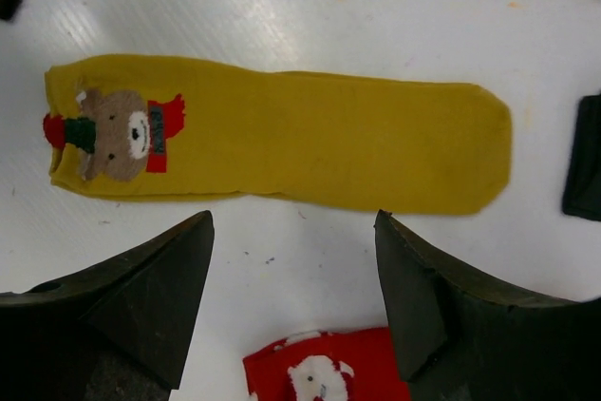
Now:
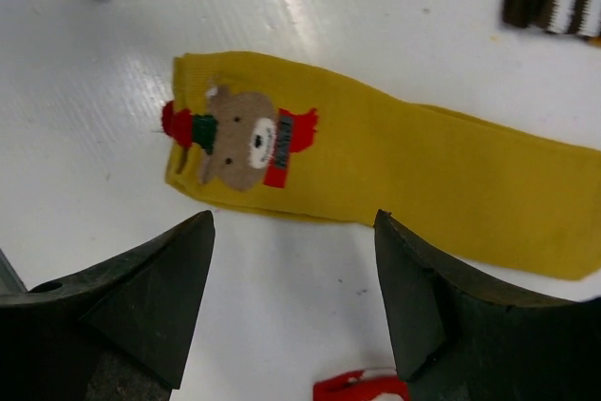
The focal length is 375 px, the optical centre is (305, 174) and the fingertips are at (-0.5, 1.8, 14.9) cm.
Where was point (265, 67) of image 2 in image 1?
[126, 66]
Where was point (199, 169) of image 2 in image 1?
[79, 167]
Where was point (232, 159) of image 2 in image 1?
[114, 154]
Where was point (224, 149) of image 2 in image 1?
[106, 146]
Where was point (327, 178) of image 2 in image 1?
[204, 156]
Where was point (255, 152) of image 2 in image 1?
[134, 144]
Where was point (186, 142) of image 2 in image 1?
[60, 143]
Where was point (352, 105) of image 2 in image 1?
[213, 85]
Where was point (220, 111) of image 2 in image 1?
[96, 113]
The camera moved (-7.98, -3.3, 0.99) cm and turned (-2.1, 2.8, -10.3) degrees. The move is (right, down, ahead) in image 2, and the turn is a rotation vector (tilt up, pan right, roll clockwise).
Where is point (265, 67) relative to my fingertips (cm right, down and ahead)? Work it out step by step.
Same point in image 1: (126, 66)
Lens distortion: small
Corrected for the turn = (126, 66) rotated by (2.1, -2.8, 10.3) degrees = (125, 15)
Disparity in x = 125 - 265 = -140 px
Pixels from centre = 125 - 305 = -180 px
Depth = (focal length * move right - pixels from centre * move ahead) / disparity = (375 * (-7.98) - (-180) * 0.99) / (-140) = (-2992.5 - (-178.2)) / (-140) = -2814.3 / (-140) = 20.1 cm
Right of the camera = (x - centre x) * depth / focal length = (265 - 305) * 20.1 / 375 = -2.1 cm
Down from the camera = (y - centre y) * depth / focal length = (67 - 174) * 20.1 / 375 = -5.7 cm
From the fingertips = (right, down, depth) - fingertips = (-2.1, -5.7, 20.1) - (-0.5, 1.8, 14.9) = (-1.6, -7.5, 5.2) cm
Is that point where the fingertips would close? no
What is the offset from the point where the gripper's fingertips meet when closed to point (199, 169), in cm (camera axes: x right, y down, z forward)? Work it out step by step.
Same point in image 1: (79, 167)
Lens distortion: small
Corrected for the turn = (79, 167) rotated by (2.1, -2.8, 10.3) degrees = (59, 109)
Disparity in x = 59 - 199 = -140 px
Pixels from centre = 59 - 305 = -246 px
Depth = (focal length * move right - pixels from centre * move ahead) / disparity = (375 * (-7.98) - (-246) * 0.99) / (-140) = (-2992.5 - (-243.54)) / (-140) = -2748.96 / (-140) = 19.6 cm
Right of the camera = (x - centre x) * depth / focal length = (199 - 305) * 19.6 / 375 = -5.5 cm
Down from the camera = (y - centre y) * depth / focal length = (169 - 174) * 19.6 / 375 = -0.3 cm
From the fingertips = (right, down, depth) - fingertips = (-5.5, -0.3, 19.6) - (-0.5, 1.8, 14.9) = (-5.0, -2.1, 4.7) cm
Is that point where the fingertips would close? no
